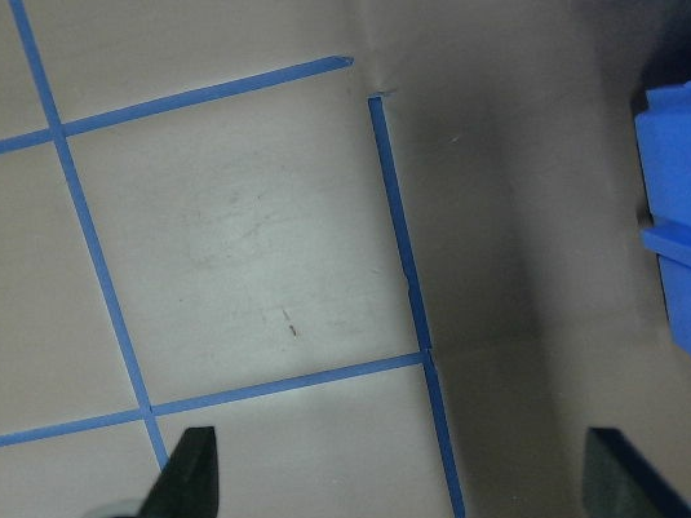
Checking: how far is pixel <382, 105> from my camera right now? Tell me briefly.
Maybe 441 mm.

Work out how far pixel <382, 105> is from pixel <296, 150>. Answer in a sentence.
My estimate is 73 mm.

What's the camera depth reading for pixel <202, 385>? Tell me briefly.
Looks like 500 mm.

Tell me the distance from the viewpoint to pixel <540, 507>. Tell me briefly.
About 513 mm from the camera.

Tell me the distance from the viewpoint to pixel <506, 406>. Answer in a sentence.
The camera is 493 mm from pixel <506, 406>.

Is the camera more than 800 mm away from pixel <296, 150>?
No.

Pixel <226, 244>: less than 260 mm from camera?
No.

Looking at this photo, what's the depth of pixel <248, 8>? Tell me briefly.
Looks like 429 mm.

